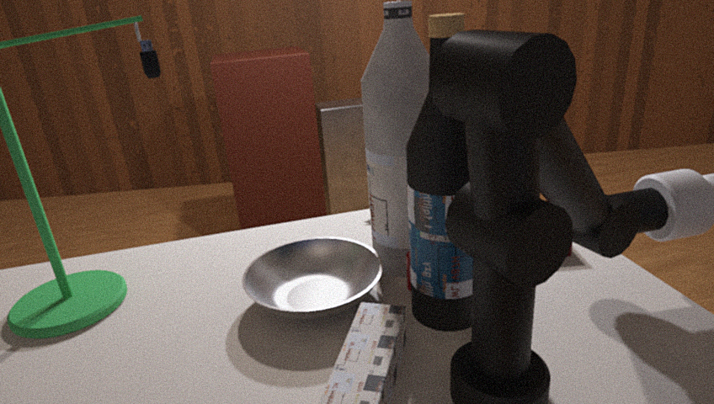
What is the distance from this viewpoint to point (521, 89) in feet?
0.913

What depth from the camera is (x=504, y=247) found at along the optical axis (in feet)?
1.047

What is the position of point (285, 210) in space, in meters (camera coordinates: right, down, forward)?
(-0.279, 0.035, 1.942)

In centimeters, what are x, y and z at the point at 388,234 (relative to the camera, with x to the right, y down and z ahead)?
(3.7, 3.8, 58.8)

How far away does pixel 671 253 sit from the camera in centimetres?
188.5

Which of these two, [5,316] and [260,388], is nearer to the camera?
[260,388]

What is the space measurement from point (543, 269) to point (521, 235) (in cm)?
4.0

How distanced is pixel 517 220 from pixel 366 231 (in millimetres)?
420

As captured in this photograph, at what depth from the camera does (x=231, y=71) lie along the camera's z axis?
1.705 meters

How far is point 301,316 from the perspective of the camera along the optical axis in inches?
19.71

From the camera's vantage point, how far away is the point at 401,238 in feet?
1.914

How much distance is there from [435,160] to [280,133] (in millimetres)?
1448

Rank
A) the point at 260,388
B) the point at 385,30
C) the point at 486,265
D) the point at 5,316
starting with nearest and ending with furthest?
1. the point at 486,265
2. the point at 260,388
3. the point at 385,30
4. the point at 5,316

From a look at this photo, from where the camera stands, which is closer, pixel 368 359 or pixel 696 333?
pixel 368 359

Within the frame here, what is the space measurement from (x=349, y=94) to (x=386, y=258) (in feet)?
7.524

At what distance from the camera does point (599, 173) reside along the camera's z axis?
8.782ft

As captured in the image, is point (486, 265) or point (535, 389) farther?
point (535, 389)

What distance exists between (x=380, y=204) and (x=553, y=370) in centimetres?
25.0

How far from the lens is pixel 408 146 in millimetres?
460

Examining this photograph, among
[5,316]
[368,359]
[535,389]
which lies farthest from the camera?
[5,316]

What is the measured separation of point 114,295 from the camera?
589 millimetres

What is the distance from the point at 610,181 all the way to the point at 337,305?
2475 millimetres

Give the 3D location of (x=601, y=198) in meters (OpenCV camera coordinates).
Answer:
(0.223, -0.003, 0.452)
